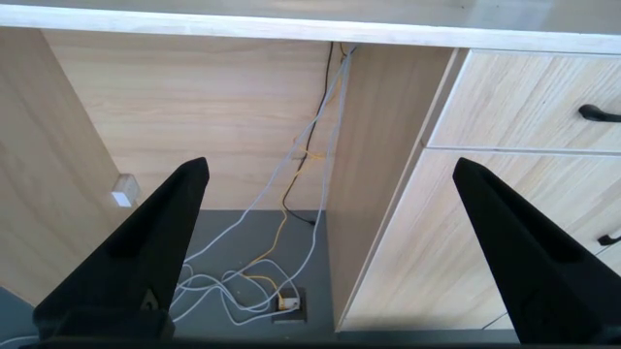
the surface at column 351, row 135 depth (from camera):
0.841 m
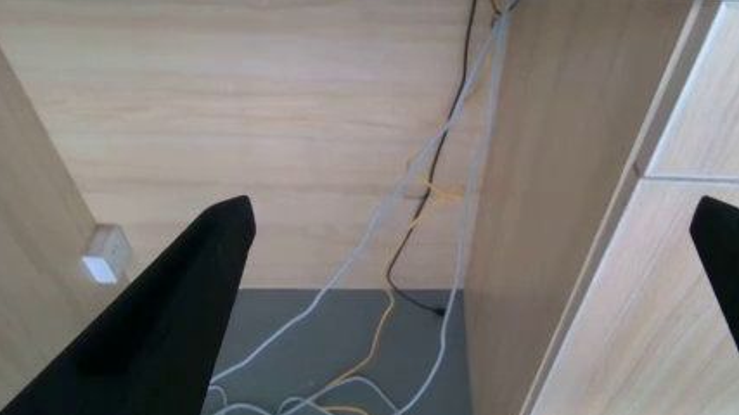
the surface at column 416, row 184 depth (from camera):
1.115 m
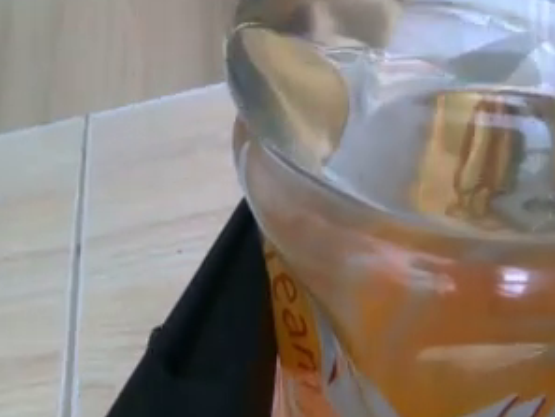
the surface at column 21, row 105 depth (from camera):
1.306 m
